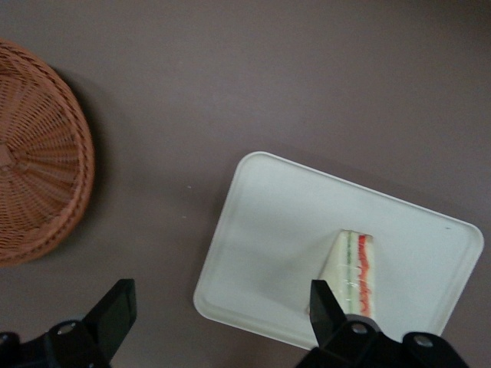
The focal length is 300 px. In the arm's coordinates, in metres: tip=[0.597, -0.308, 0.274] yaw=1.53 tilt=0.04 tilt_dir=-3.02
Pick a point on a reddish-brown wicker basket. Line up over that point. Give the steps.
Reddish-brown wicker basket: at (47, 149)
Where the gripper would land: (239, 201)
Error right in the picture ≈ -0.263 m
Error up in the picture ≈ 0.077 m
Picture right, in the arm's axes = (cos(yaw), sin(yaw)) = (cos(1.53), sin(1.53)) = (0.041, 0.999)
Picture up, in the arm's axes = (-sin(yaw), cos(yaw)) = (-0.999, 0.041)
Move = error right × picture right + error up × picture up = -0.263 × (0.041, 0.999) + 0.077 × (-0.999, 0.041) = (-0.088, -0.260) m
New position = tip + move = (0.597, -0.308) + (-0.088, -0.260) = (0.509, -0.568) m
Length of the move = √((-0.088)² + (-0.260)²) = 0.274 m
Lined up before moving (within 0.02 m)? 0.274 ≥ 0.02, so no
